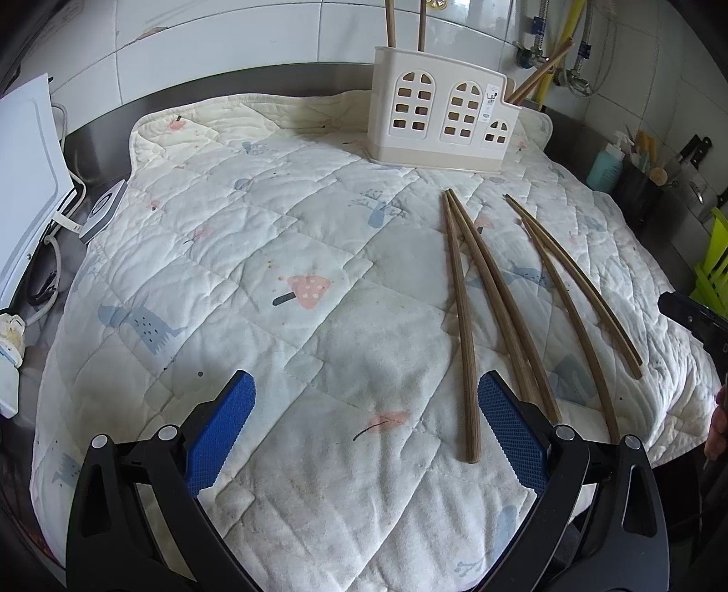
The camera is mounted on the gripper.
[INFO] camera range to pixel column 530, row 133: 44.0 cm
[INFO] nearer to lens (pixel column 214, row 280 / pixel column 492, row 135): Pixel column 214, row 280
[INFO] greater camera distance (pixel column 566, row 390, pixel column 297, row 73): Pixel column 297, row 73
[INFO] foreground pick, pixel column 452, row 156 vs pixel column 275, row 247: Pixel column 275, row 247
